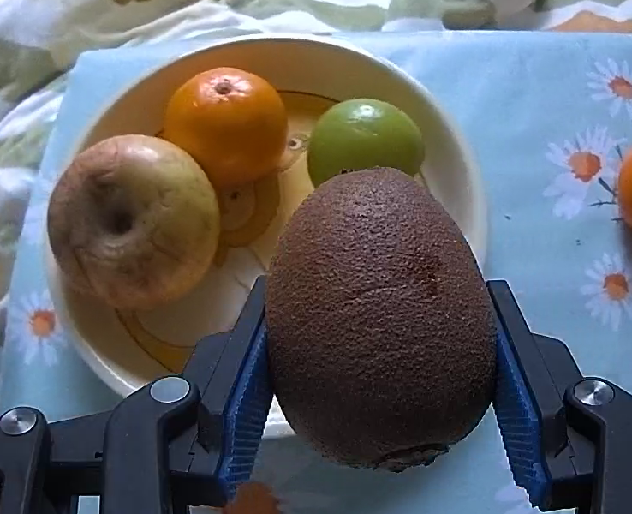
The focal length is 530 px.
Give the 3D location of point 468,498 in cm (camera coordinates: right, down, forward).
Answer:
(6.0, 10.5, 20.2)

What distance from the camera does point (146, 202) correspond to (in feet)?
0.628

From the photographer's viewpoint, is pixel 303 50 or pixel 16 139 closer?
pixel 303 50

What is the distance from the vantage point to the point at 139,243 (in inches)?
7.48

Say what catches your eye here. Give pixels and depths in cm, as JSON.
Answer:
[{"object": "brown kiwi", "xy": [382, 318], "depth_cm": 9.3}, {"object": "green fruit", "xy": [366, 141], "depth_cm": 21.1}, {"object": "apple", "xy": [134, 232], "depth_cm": 19.1}, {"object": "cream bowl", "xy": [463, 181], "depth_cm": 22.6}]

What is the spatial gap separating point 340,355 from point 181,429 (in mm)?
31

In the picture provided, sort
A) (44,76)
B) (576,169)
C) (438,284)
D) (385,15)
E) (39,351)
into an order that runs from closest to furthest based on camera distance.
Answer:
(438,284), (39,351), (576,169), (385,15), (44,76)

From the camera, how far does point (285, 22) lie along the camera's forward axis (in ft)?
1.735

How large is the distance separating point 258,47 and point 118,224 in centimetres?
12.9

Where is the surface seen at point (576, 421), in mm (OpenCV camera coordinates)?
(40, 28, 75)

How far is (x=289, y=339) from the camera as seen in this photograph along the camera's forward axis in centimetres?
10.1

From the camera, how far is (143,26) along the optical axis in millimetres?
582

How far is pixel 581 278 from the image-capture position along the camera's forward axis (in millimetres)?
237

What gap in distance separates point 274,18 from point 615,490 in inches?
22.34

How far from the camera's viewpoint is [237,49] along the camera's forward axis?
26.4cm

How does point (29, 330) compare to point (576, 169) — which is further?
point (576, 169)

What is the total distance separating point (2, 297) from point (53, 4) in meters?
0.357

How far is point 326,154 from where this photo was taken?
216 mm
